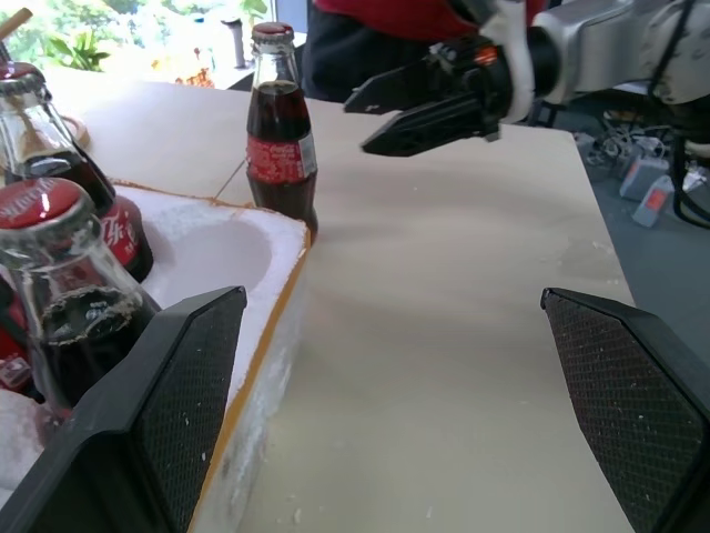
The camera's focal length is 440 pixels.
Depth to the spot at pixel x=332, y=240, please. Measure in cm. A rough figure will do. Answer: roughly 40 cm
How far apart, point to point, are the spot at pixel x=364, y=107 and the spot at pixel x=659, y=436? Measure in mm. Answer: roughly 339 mm
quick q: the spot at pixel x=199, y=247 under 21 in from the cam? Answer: yes
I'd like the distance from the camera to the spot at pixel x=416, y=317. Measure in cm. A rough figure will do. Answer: roughly 34 cm
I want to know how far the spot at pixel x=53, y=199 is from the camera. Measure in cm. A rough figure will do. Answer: roughly 13 cm
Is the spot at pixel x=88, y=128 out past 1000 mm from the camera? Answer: no
